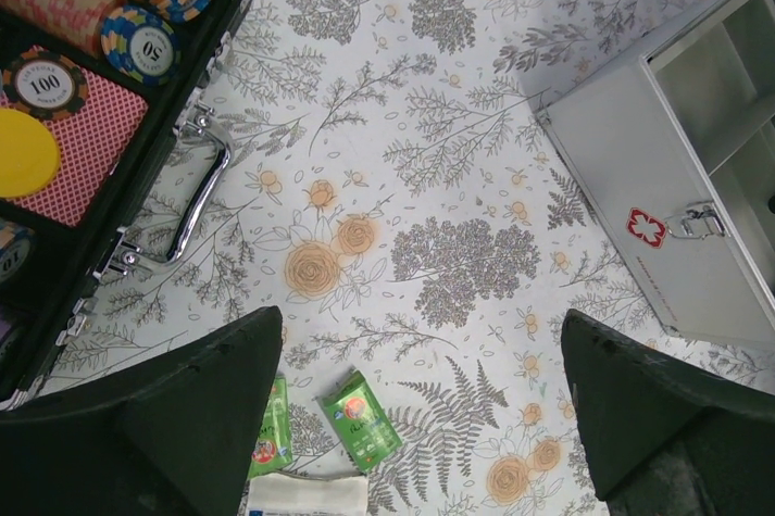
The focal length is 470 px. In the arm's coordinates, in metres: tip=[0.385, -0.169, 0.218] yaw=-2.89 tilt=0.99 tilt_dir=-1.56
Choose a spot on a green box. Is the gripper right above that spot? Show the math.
Green box: at (355, 413)
Going straight down, the gripper lands at: (323, 304)
Gap right in the image ≈ 0.022 m
Gap up in the image ≈ -0.077 m
Image right, in the arm's axes = (cos(yaw), sin(yaw)) = (cos(-2.89), sin(-2.89)) = (-0.969, -0.249)
Image up, in the arm's axes = (-sin(yaw), cos(yaw)) = (0.249, -0.969)
Move = gap right · image right + gap up · image up = 0.022 · (-0.969, -0.249) + (-0.077) · (0.249, -0.969) = (-0.040, 0.069) m
New position = tip + move = (0.385, -0.169) + (-0.040, 0.069) = (0.345, -0.100) m
Length of the move = √((-0.040)² + 0.069²) = 0.080 m
Lined up (within 0.02 m)? 0.080 ≥ 0.02, so no
